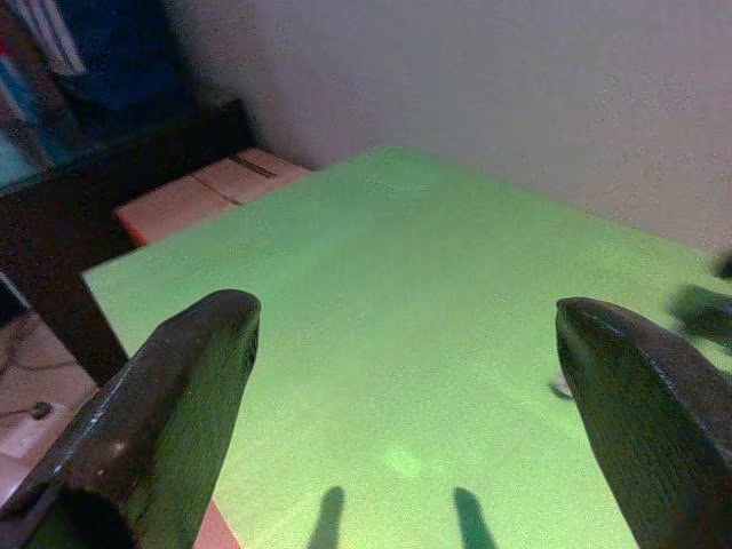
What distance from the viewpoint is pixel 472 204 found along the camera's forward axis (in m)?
0.536

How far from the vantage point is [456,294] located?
424 mm

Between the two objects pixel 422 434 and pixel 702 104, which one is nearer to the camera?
pixel 422 434

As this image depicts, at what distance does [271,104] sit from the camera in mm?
865

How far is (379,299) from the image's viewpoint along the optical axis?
429mm

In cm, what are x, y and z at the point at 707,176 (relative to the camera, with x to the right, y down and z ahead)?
(29.4, -8.6, 39.8)

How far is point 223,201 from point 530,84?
546 millimetres

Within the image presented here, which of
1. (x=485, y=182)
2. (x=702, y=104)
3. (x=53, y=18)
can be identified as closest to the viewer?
(x=702, y=104)

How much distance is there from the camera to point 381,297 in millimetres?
430

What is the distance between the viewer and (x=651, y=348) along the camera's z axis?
0.238 feet

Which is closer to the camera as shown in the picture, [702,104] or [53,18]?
[702,104]

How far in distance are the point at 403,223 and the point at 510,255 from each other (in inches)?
4.91

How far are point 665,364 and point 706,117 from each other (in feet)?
1.348

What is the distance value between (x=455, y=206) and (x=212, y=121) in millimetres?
588

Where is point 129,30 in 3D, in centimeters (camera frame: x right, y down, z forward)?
(-47.4, -49.2, 92.2)

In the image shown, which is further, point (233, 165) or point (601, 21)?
point (233, 165)

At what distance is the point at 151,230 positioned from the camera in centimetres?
78.1

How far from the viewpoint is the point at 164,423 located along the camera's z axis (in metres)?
0.061

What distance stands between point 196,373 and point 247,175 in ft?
2.801

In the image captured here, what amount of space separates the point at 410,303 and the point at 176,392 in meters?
0.363

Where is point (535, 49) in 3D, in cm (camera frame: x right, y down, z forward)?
(16.4, -22.1, 45.0)

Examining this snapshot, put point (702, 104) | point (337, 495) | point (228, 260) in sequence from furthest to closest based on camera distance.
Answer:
point (228, 260)
point (702, 104)
point (337, 495)

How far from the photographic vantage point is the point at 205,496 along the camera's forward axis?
0.258ft
